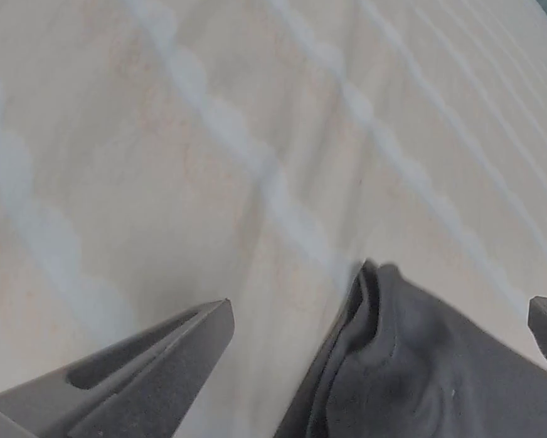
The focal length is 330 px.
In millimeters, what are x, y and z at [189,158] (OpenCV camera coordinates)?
(-32, -22, 126)

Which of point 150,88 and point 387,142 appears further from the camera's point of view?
point 387,142

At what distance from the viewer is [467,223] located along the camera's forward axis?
17.7 centimetres

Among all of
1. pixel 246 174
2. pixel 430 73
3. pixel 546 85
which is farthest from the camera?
pixel 546 85

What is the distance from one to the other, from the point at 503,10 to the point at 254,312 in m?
0.61

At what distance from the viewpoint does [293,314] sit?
125 millimetres

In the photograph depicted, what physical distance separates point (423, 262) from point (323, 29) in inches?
5.88

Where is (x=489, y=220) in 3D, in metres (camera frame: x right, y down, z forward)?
(0.142, 0.006, 0.188)

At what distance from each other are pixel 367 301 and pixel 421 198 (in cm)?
7.4

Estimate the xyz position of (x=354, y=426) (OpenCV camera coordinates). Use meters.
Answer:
(0.023, 0.075, 0.107)

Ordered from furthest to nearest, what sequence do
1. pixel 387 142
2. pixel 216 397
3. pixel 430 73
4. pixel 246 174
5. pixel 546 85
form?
pixel 546 85 → pixel 430 73 → pixel 387 142 → pixel 246 174 → pixel 216 397

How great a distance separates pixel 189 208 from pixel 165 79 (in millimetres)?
55

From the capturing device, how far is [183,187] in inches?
4.83

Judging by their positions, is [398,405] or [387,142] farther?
[387,142]

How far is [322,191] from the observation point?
5.74 inches

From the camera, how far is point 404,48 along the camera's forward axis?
20.7 cm

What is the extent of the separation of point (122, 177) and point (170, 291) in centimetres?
4.1

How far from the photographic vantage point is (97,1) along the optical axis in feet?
0.41

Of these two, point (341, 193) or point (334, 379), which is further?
point (341, 193)

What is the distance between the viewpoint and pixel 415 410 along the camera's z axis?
4.64 inches

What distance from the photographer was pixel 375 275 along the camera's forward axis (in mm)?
136

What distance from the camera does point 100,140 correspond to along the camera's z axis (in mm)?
115

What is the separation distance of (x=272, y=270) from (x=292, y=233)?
0.67 inches
